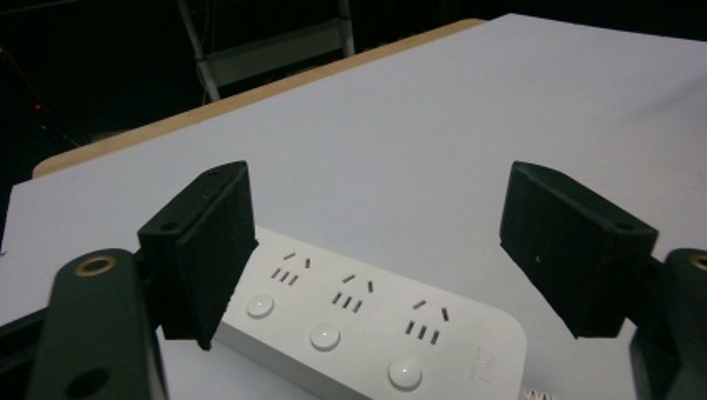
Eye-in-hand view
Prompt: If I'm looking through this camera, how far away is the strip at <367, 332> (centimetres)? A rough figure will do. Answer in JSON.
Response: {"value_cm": 18}

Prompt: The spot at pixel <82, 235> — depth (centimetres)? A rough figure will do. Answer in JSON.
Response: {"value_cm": 31}

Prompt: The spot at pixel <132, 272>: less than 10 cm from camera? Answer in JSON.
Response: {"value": true}

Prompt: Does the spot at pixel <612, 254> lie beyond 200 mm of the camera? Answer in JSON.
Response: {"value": false}

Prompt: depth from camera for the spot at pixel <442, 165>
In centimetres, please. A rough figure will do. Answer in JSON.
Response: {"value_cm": 34}

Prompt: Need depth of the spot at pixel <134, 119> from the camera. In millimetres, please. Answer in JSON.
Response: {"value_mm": 1692}

